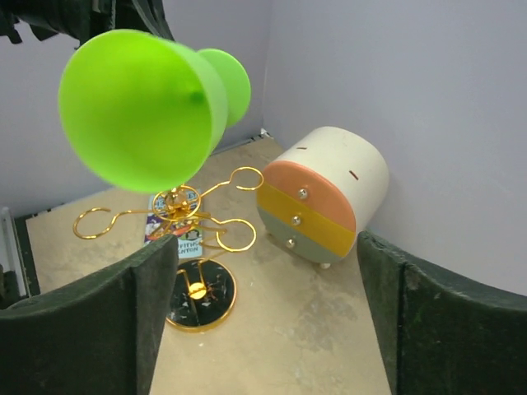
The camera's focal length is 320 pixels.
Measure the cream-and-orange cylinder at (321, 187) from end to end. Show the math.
Physical size: about 27.7 cm
Edge pixels: (285, 243), (356, 135)
Apparent size = sqrt((356 - 285)^2 + (243 - 135)^2) = 129 px
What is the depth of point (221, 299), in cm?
64.6
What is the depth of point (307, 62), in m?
0.803
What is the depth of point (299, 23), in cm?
77.5
